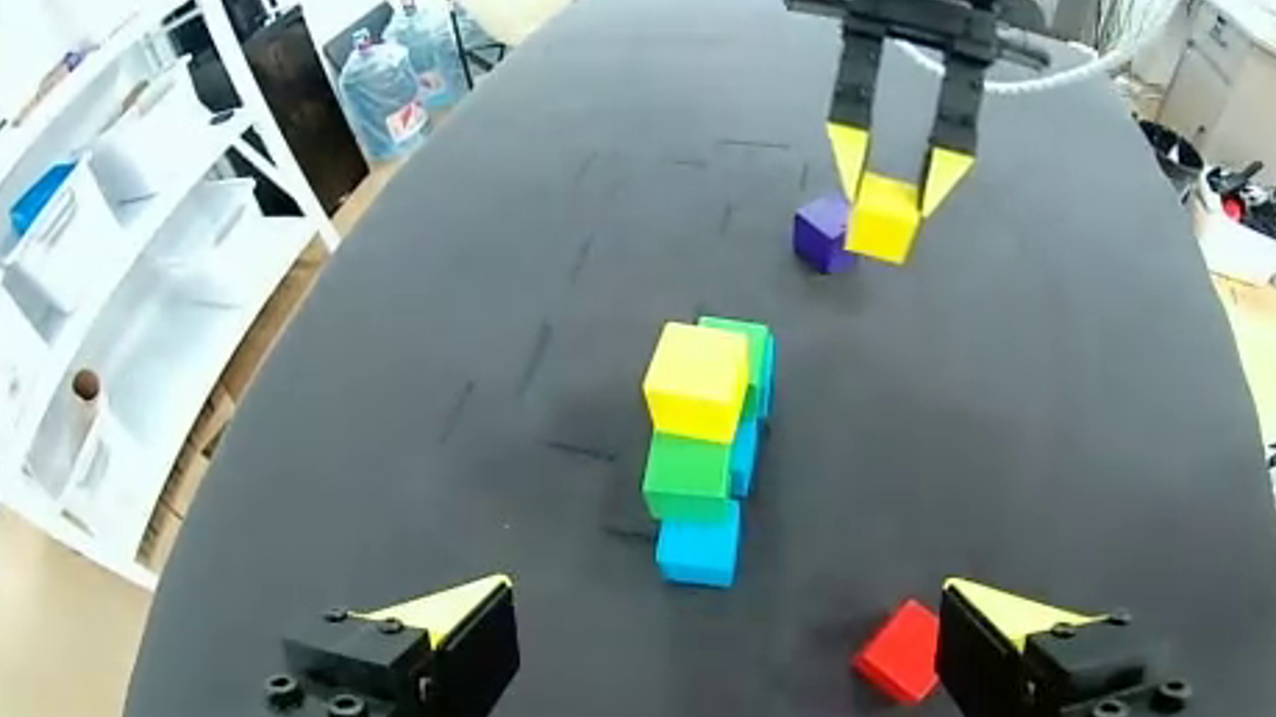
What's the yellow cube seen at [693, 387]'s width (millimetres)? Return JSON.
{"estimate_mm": 34}

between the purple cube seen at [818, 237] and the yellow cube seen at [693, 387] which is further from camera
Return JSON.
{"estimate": "purple cube"}

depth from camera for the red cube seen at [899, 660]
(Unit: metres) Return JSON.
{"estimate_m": 0.195}

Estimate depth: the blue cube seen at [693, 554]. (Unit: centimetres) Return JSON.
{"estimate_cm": 22.1}

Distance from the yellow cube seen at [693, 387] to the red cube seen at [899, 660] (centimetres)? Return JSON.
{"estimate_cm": 12.8}

